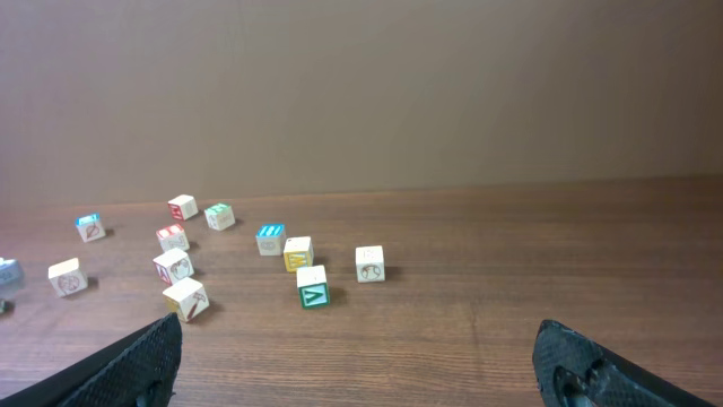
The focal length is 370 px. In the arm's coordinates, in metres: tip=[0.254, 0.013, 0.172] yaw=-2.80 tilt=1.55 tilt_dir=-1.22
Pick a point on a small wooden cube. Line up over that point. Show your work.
Small wooden cube: pixel (186, 299)
Spot straight below the gripper: below the image
Gap right in the image ≈ -0.188 m
Gap up in the image ≈ 0.218 m
Image right, in the arm's axes = (cos(yaw), sin(yaw)) = (cos(-2.80), sin(-2.80)) = (-0.942, -0.335)
Image up, in the arm's axes = (-sin(yaw), cos(yaw)) = (0.335, -0.942)
Move = gap right * image right + gap up * image up = -0.188 * (-0.942, -0.335) + 0.218 * (0.335, -0.942) = (0.250, -0.142) m
Goal = tip + move = (0.254, 0.013) + (0.250, -0.142) = (0.504, -0.129) m
Distance to move = sqrt(0.250^2 + (-0.142)^2) = 0.288 m
Lined up before moving (within 0.02 m)? 0.288 >= 0.02, so no
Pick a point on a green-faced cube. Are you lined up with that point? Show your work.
Green-faced cube: pixel (312, 286)
Spot straight below the gripper: below the image
Gap right in the image ≈ -0.061 m
Gap up in the image ≈ 0.225 m
Image right, in the arm's axes = (cos(yaw), sin(yaw)) = (cos(-2.80), sin(-2.80)) = (-0.942, -0.335)
Image up, in the arm's axes = (-sin(yaw), cos(yaw)) = (0.335, -0.942)
Move = gap right * image right + gap up * image up = -0.061 * (-0.942, -0.335) + 0.225 * (0.335, -0.942) = (0.133, -0.192) m
Goal = tip + move = (0.254, 0.013) + (0.133, -0.192) = (0.387, -0.179) m
Distance to move = sqrt(0.133^2 + (-0.192)^2) = 0.234 m
Lined up (within 0.02 m)? 0.234 >= 0.02, so no
